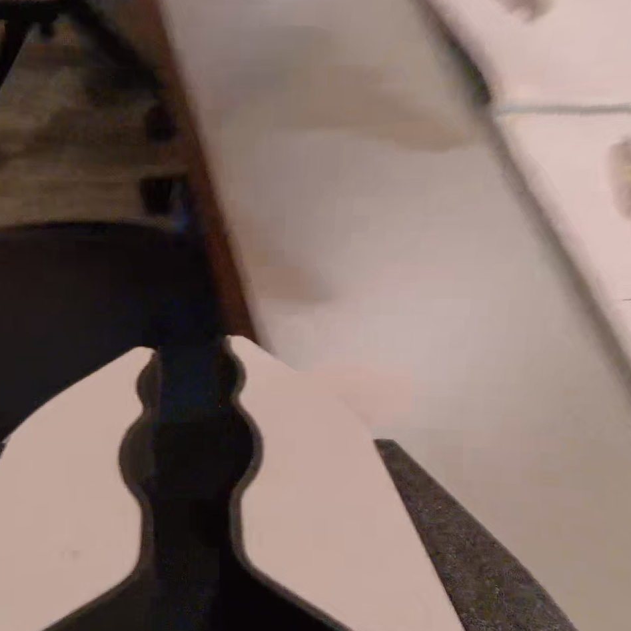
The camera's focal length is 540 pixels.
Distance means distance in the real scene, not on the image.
Question: Compute the norm of the vector from the spot at pixel (460, 602) to the spot at pixel (585, 549).
Answer: 12.5 cm

Question: Looking at this photo, what's the depth of the spot at pixel (50, 502)?
Answer: 7.2 cm

Question: How far away does the spot at pixel (460, 602) sit from the point where this was shot?
Answer: 6.9 cm

Question: Seen from the camera, which is farther off, the spot at pixel (50, 158) or the spot at pixel (549, 343)?
Answer: the spot at pixel (50, 158)

Question: What's the z-distance of the spot at pixel (322, 162) from the camera?
Answer: 22.8 cm

Question: Taking the spot at pixel (457, 598) as the reference, how far behind it is the spot at pixel (585, 549) in depth?
Answer: 10.4 cm

